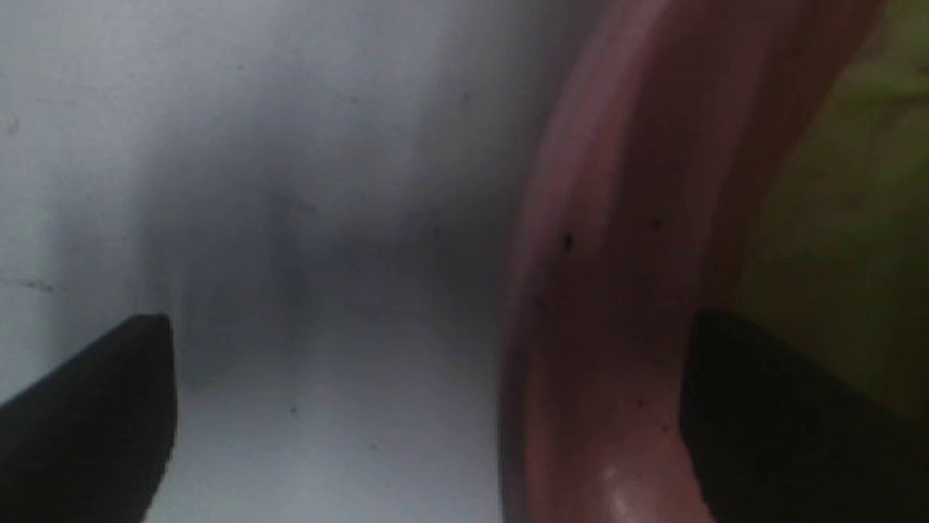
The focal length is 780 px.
The straight-line distance between the gripper tips and the sandwich at pixel (x=867, y=182) is 2.7 inches.
The pink plate at pixel (x=618, y=215) sits 4.7 inches from the camera.
Aligning the TCP with the pink plate at pixel (x=618, y=215) requires a shift to the right.
